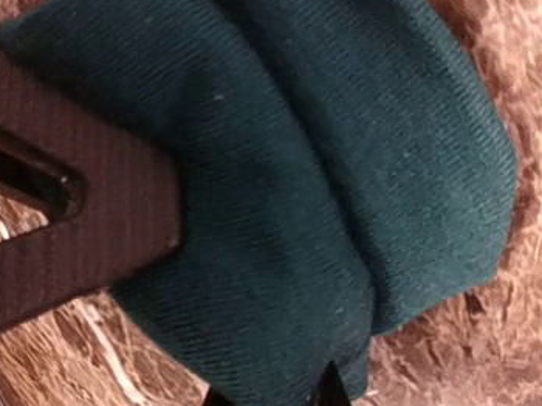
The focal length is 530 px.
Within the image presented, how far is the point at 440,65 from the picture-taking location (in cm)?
6.4

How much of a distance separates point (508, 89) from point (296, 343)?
46mm

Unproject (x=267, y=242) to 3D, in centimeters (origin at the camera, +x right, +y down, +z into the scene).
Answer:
(0.0, 0.5, 6.5)

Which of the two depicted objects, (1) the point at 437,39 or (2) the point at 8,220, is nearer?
(1) the point at 437,39

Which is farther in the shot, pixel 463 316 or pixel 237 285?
pixel 463 316

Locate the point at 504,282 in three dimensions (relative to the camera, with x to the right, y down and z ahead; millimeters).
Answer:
(38, 13, 80)

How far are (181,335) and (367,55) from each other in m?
0.042

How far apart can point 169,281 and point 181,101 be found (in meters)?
0.023

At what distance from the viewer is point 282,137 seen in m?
0.065

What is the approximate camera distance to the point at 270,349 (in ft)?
0.210

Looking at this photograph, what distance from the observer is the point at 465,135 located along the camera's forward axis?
2.58 inches

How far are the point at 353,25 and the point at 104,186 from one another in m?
0.037

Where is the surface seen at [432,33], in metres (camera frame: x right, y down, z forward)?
(0.021, -0.022, 0.064)

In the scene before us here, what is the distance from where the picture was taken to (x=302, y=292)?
2.53 inches

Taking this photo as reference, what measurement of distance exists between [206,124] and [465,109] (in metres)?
0.033

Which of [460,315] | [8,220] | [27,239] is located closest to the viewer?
[27,239]

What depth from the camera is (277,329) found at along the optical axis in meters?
0.064

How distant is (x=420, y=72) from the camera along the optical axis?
0.064 meters

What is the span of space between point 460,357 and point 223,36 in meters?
0.067

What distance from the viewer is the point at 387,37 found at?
0.209 ft

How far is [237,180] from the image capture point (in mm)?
65

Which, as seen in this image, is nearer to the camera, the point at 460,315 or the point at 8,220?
the point at 460,315

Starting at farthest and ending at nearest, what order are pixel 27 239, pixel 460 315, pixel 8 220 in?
pixel 8 220
pixel 460 315
pixel 27 239
